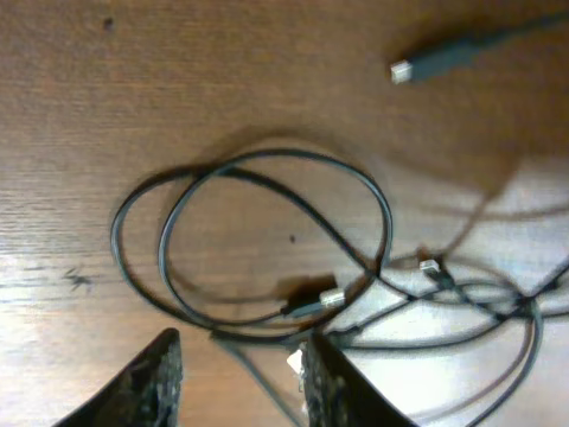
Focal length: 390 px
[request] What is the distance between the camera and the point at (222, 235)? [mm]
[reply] 190 millimetres
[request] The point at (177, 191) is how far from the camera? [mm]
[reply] 176 millimetres
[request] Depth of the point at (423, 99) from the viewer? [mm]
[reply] 168 millimetres
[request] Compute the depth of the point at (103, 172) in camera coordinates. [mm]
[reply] 167 millimetres
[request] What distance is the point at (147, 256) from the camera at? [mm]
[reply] 191 millimetres
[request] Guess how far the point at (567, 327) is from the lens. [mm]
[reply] 248 millimetres
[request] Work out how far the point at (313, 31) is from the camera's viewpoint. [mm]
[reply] 150 millimetres
